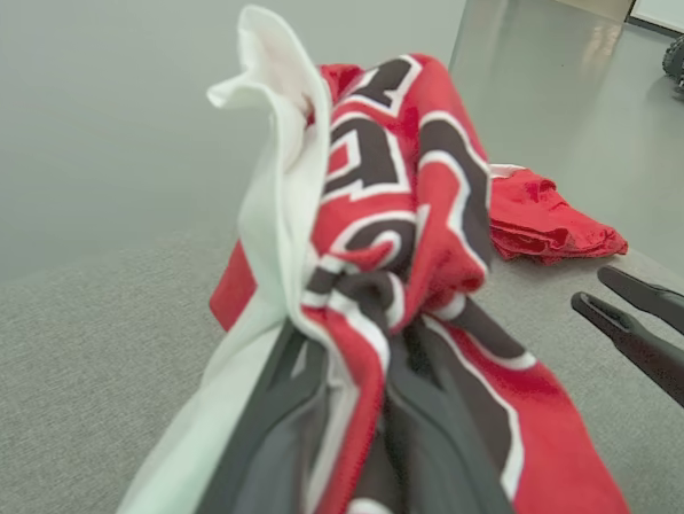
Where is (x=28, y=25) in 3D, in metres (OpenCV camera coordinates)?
(-0.341, -0.252, 0.604)

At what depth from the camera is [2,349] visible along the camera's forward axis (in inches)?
13.99

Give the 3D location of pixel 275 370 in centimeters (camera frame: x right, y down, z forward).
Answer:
(-1.0, 1.7, 8.2)

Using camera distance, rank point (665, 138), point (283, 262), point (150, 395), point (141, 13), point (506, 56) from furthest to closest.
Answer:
point (506, 56)
point (665, 138)
point (141, 13)
point (150, 395)
point (283, 262)

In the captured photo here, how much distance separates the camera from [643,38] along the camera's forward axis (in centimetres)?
345.9

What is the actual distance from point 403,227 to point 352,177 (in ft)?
0.046

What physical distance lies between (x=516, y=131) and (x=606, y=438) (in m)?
1.770

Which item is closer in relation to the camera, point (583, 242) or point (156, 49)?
point (583, 242)

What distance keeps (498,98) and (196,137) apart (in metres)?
1.686

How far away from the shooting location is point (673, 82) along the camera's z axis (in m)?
2.795

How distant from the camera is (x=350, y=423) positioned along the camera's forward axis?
79mm

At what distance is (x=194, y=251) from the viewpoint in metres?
0.475

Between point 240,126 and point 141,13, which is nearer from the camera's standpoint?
point 141,13

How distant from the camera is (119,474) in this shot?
293 mm

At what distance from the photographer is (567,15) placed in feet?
11.862

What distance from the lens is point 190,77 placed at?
781 millimetres

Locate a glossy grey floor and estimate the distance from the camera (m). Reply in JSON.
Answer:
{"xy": [613, 145], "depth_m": 2.023}
